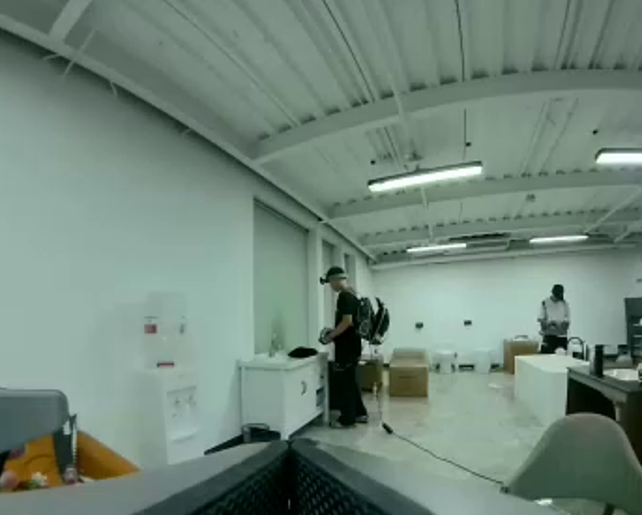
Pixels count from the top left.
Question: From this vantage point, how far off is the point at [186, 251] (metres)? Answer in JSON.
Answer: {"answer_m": 2.07}

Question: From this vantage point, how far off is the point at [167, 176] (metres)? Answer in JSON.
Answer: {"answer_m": 2.00}

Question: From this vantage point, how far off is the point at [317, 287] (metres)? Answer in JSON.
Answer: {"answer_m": 4.26}

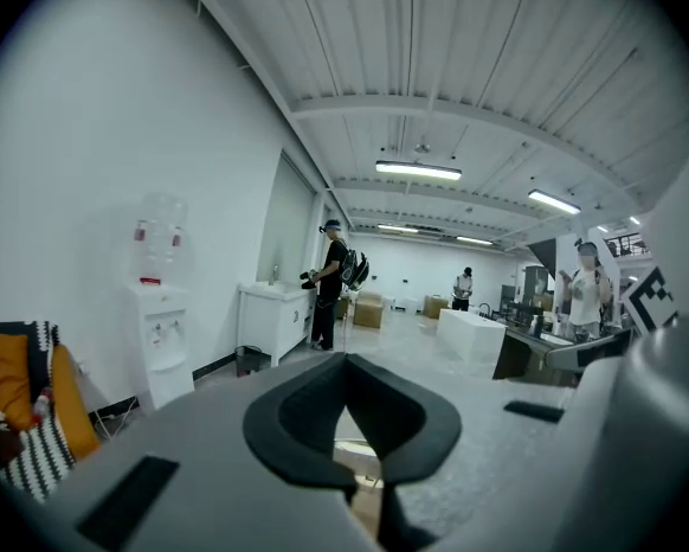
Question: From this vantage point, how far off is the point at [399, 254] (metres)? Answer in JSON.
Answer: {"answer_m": 4.93}

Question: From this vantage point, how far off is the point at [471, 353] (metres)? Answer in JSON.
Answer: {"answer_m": 2.27}

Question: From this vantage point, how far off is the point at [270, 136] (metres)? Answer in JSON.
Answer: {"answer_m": 1.58}

